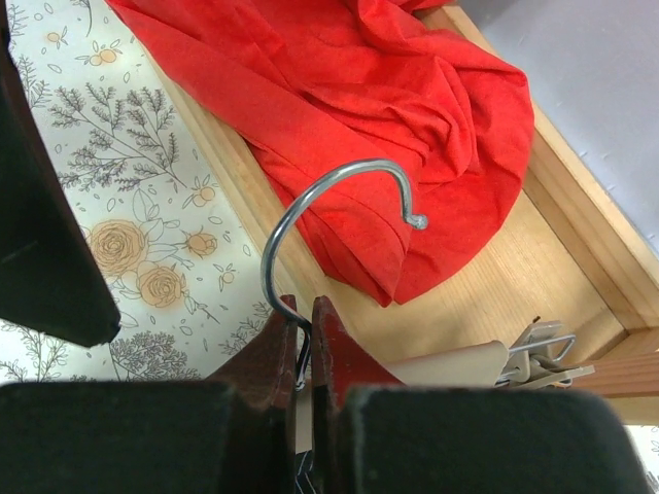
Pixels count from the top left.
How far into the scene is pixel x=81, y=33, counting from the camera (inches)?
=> Roughly 13.3 inches from the viewpoint.
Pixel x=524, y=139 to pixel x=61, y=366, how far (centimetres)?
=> It's about 35.0 centimetres.
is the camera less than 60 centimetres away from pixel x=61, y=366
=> Yes
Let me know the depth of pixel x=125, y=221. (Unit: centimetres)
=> I'd say 29.6 centimetres.
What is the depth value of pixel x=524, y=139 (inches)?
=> 13.3 inches, roughly.
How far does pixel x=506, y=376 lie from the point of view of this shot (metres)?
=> Around 0.244 metres.
